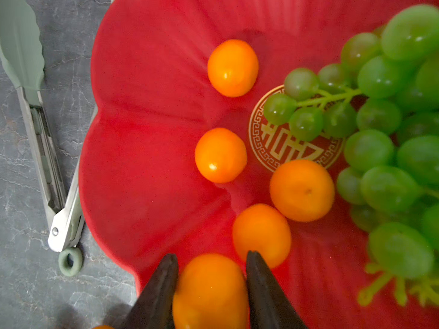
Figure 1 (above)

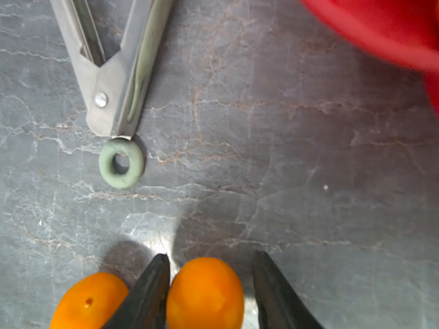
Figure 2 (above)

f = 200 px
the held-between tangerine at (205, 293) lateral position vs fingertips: 0.1 cm left.
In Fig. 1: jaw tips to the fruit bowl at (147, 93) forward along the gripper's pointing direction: 7.5 cm.
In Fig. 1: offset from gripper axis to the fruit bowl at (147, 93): 4.1 cm left, 5.7 cm up.
